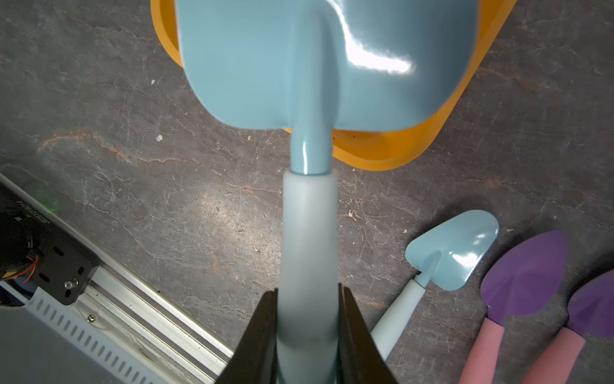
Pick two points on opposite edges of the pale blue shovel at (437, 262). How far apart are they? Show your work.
Real size: about 15.0 cm
Opposite edges: (384, 313), (490, 213)
Size in pixels = sqrt((490 - 384)^2 + (313 - 213)^2) = 146 px
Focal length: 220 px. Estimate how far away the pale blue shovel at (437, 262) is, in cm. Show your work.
Depth = focal length * real size / size in pixels = 220 * 15.0 / 146 = 22.6 cm
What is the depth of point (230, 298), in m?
0.267
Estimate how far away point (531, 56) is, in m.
0.222
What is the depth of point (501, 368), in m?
0.257
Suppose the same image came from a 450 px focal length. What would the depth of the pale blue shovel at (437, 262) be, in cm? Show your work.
Depth = focal length * real size / size in pixels = 450 * 15.0 / 146 = 46.2 cm
